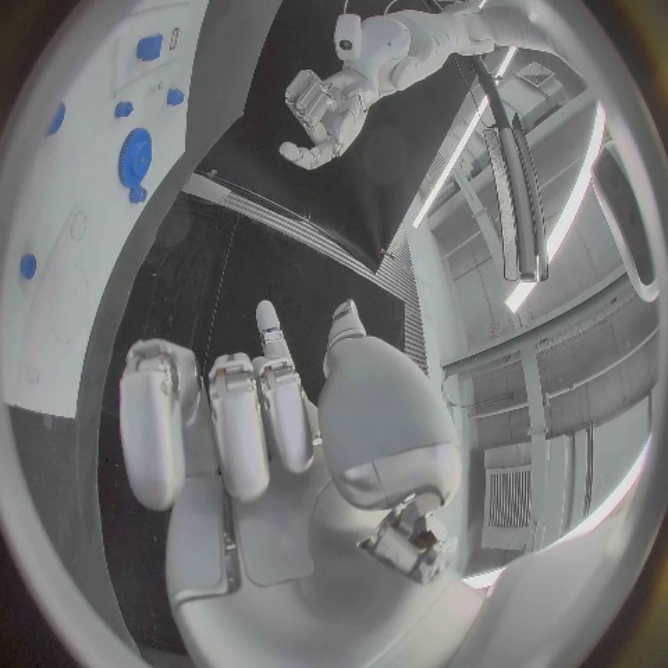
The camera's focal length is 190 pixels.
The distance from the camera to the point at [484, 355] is 149.9 cm.
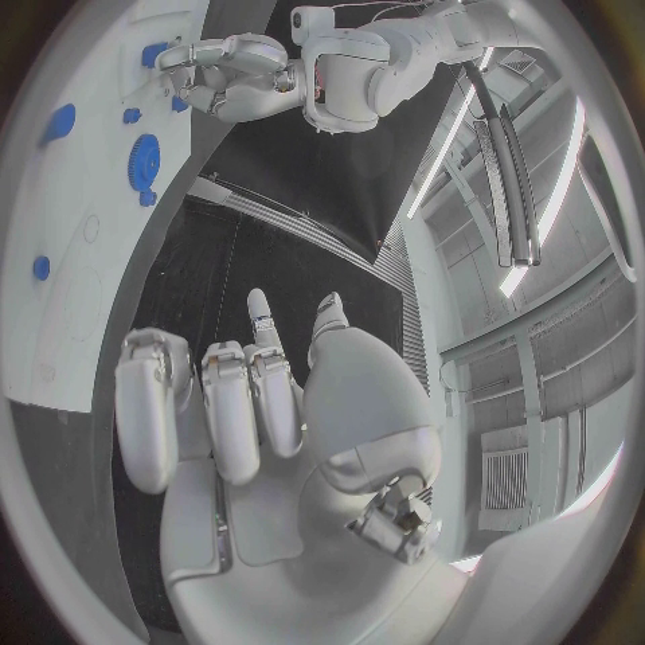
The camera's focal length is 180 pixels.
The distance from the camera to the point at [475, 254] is 178.4 cm.
